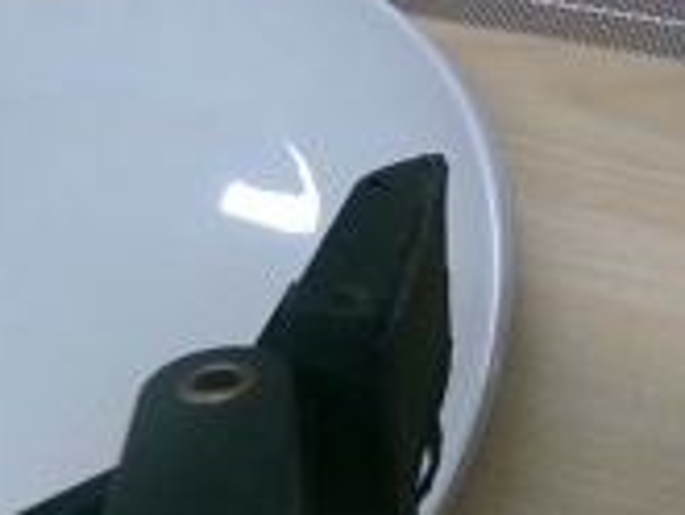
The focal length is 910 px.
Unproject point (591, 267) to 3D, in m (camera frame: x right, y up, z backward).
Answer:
(0.053, -0.003, -0.189)

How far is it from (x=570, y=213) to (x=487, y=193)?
32mm

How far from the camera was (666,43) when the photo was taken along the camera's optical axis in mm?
215

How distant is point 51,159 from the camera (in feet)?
0.789

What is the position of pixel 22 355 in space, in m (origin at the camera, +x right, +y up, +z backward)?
(-0.066, -0.020, -0.216)

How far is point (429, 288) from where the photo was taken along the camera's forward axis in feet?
0.282

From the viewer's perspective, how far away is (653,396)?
0.172 m

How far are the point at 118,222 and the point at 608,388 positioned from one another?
120 millimetres

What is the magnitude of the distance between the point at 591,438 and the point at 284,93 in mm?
110

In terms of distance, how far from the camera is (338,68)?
21.4 centimetres

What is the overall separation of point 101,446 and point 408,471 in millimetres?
133

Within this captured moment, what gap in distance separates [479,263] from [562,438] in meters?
0.037

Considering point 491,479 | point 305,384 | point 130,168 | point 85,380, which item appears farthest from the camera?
point 130,168

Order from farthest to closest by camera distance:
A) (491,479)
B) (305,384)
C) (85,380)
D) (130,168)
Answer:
(130,168)
(85,380)
(491,479)
(305,384)

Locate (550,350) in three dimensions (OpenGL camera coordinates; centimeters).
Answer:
(4.2, -1.9, -18.3)

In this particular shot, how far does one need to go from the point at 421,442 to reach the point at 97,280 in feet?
0.496

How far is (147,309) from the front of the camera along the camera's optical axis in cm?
21.3

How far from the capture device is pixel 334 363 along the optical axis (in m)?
0.073

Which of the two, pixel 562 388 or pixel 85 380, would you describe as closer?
pixel 562 388

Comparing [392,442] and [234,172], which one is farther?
[234,172]

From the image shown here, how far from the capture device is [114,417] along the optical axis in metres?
0.202

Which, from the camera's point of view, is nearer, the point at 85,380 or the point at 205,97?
the point at 85,380

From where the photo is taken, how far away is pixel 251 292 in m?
0.208
